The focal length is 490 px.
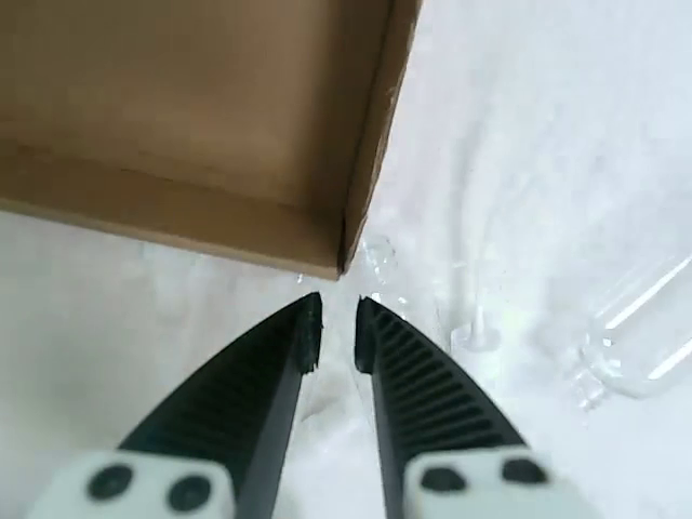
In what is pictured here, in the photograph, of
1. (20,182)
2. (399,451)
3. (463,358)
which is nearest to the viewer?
(399,451)

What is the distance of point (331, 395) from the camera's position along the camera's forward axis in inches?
9.82

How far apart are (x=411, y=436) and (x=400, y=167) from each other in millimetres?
131

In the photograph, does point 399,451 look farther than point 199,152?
No

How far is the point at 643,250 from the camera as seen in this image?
210 millimetres

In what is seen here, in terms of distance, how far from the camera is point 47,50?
187 mm

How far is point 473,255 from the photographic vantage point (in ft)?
0.702

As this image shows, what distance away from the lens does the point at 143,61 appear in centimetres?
18.7

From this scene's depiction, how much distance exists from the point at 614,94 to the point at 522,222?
5.8 centimetres

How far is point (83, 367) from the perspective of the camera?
0.248 m

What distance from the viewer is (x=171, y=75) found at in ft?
0.618

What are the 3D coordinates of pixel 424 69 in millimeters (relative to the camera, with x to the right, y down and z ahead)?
(31, -69, 184)

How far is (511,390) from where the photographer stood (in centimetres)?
24.2

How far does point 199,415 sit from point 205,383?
1.0 cm

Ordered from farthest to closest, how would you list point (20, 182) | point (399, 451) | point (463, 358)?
1. point (463, 358)
2. point (20, 182)
3. point (399, 451)

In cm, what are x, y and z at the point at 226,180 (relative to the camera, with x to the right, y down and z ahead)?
(-4.8, -3.0, 20.4)

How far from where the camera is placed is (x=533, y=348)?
232mm

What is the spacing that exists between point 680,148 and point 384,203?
117 mm

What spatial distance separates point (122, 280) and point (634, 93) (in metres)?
0.227

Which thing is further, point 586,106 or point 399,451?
point 586,106

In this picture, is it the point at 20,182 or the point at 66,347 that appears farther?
the point at 66,347

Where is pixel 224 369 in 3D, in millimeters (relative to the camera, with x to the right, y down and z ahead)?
(-25, 25, 106)

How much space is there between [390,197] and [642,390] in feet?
0.524
